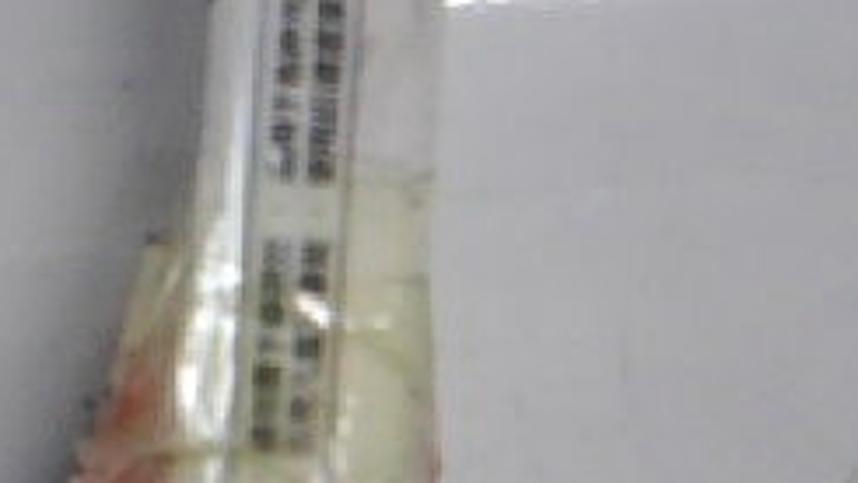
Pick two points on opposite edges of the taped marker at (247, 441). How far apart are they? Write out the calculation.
Physical size ≈ 2.1 cm
Endpoints: (92, 431), (434, 455)
Size in pixels = sqrt((434 - 92)^2 + (455 - 431)^2) = 343 px
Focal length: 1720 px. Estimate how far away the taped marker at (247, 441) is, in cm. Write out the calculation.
Depth = focal length * physical size / size in pixels = 1720 * 2.1 / 343 = 10.5 cm
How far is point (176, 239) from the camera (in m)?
0.103
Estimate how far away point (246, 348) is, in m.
0.098
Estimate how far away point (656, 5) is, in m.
0.136
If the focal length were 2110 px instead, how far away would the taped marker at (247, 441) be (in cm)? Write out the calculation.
Depth = focal length * physical size / size in pixels = 2110 * 2.1 / 343 = 12.9 cm
